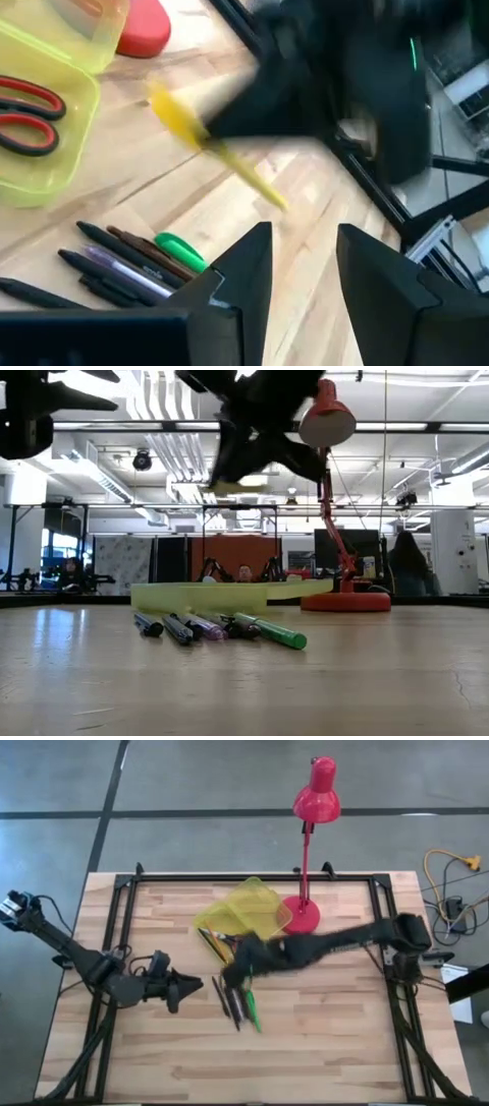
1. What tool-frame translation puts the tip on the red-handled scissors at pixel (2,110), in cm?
left 22.5, then up 1.3, then forward 17.5
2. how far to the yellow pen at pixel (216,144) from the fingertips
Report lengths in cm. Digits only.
11.6
